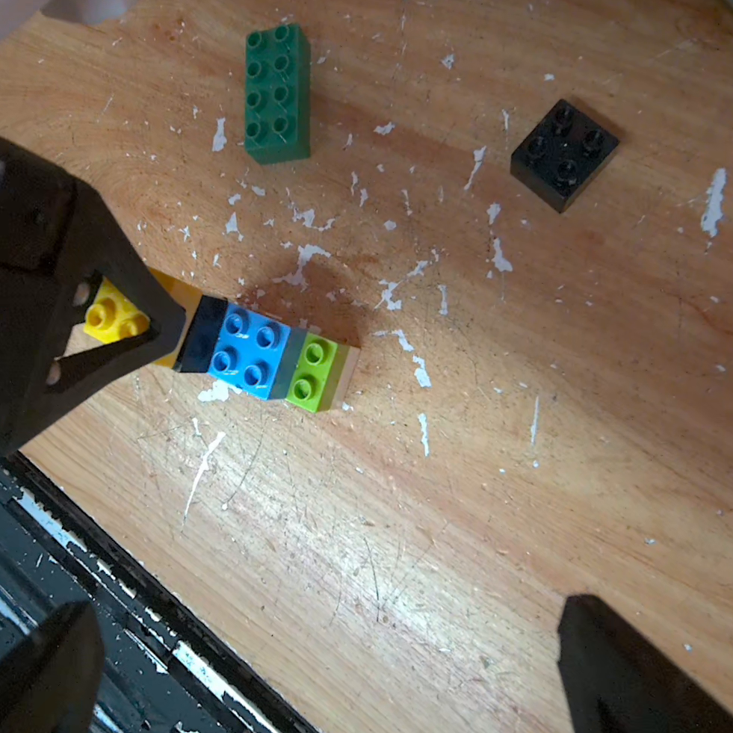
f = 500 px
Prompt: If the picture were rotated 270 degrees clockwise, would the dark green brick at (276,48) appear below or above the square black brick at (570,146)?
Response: below

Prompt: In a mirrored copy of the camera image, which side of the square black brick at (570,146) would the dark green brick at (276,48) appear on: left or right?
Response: right

